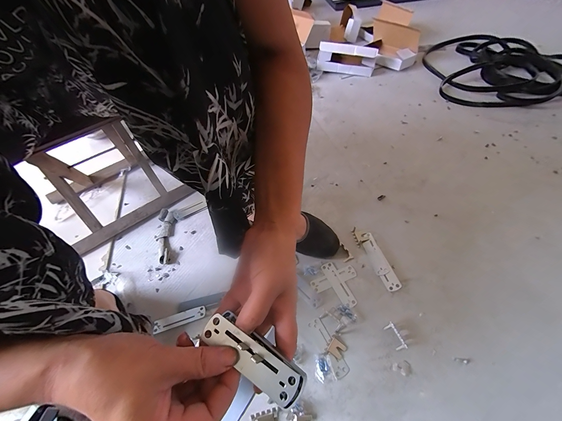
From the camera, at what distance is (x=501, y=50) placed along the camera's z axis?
0.994m

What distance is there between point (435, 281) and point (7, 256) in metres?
0.601

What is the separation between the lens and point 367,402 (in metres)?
0.369

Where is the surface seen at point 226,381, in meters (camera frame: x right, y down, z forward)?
(-0.045, 0.143, 0.202)

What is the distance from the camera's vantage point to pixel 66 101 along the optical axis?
1.196 ft

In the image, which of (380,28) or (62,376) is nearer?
(62,376)

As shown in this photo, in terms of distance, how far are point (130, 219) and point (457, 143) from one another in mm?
914

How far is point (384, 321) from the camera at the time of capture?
43.4cm

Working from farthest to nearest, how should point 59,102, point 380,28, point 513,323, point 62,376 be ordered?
point 380,28, point 513,323, point 59,102, point 62,376

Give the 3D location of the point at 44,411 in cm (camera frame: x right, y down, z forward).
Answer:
(-35.9, 30.5, 36.5)

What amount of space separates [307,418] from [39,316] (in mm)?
372

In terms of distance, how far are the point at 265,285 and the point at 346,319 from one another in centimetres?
28.5

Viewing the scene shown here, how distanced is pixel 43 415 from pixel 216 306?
283mm

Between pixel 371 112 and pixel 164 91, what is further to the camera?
pixel 371 112

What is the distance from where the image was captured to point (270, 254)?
9.02 inches

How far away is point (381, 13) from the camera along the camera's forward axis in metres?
1.190

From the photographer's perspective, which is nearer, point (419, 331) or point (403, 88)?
point (419, 331)

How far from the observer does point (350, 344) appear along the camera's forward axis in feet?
1.368

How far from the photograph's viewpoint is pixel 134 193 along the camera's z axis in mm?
666

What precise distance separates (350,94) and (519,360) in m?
0.870

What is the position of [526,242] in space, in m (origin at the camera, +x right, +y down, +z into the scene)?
(0.517, 0.068, 0.506)

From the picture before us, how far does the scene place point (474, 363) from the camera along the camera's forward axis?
387 mm

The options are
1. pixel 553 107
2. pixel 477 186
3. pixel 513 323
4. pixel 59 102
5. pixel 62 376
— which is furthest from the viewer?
pixel 553 107
